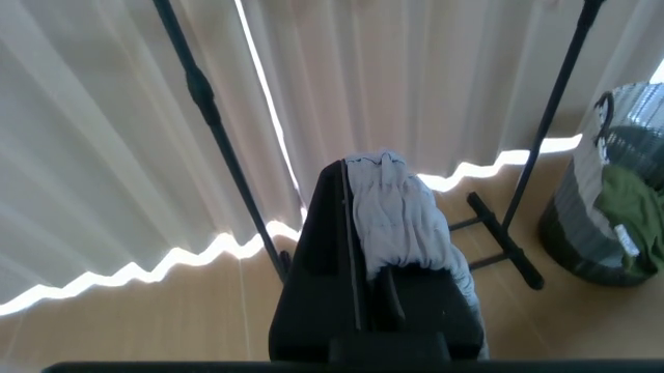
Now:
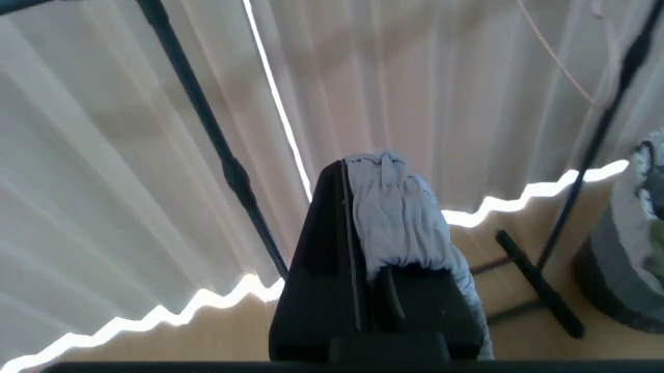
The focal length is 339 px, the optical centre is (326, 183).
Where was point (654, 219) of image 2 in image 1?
[606, 164]
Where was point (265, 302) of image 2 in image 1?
[239, 259]
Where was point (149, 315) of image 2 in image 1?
[121, 271]
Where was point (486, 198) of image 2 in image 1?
[460, 164]
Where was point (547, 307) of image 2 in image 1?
[510, 260]
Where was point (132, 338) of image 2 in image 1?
[103, 292]
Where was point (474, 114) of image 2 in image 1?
[447, 70]
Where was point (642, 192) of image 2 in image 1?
[600, 140]
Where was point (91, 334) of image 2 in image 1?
[61, 286]
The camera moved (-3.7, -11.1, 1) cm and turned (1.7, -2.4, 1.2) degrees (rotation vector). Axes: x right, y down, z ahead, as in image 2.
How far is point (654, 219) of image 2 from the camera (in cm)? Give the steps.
In image 1: (606, 164)
Lens distortion: too large to triangulate
Depth by eye ≈ 69.5 cm
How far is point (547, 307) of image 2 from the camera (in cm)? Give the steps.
In image 1: (510, 260)
Lens distortion: small
Without the rotation = (510, 260) rotated by (-1.7, 2.4, -1.2) degrees = (532, 269)
Disparity in y = 269 - 307 = -38 px
Pixels from centre = 269 - 183 = 86 px
Depth = (focal length × move down - pixels from centre × move ahead) / disparity = (339 × (-11.1) - 86 × 1) / (-38) = (-3762.9 - 86) / (-38) = -3848.9 / (-38) = 101.3 cm
